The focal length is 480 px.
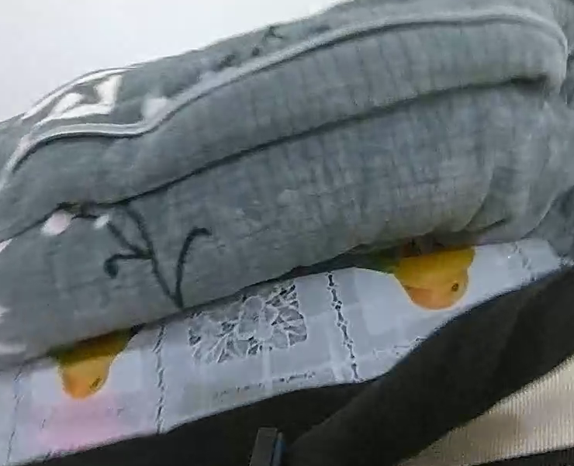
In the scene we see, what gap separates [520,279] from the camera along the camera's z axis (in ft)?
0.86

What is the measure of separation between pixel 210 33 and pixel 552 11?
37.3 cm

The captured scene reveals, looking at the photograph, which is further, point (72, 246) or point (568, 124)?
point (72, 246)

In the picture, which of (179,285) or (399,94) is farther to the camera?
(179,285)

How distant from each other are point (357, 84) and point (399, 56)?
0.03 m

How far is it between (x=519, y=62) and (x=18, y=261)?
0.33 meters

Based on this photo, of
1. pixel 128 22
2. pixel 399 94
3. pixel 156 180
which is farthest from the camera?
pixel 128 22

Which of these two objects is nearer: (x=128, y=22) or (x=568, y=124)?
(x=568, y=124)

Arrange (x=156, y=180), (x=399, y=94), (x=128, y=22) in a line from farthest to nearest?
(x=128, y=22) → (x=156, y=180) → (x=399, y=94)

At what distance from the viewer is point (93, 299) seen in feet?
0.91

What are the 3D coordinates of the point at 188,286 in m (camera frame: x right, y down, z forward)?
(-0.059, 0.031, 0.280)

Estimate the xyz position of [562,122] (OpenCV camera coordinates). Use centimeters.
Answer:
(16.0, -7.3, 24.6)

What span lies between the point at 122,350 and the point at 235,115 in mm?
175

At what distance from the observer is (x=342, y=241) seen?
281mm

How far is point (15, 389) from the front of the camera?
30.3 cm

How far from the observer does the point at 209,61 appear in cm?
29.2

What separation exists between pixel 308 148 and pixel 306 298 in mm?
99

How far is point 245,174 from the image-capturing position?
10.42 inches

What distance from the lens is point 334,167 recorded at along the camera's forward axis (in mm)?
260

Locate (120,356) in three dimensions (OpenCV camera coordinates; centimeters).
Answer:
(-11.5, 8.1, 30.7)

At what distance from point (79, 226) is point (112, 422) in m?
0.12

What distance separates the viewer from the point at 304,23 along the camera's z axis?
0.32 meters

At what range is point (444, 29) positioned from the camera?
0.24m
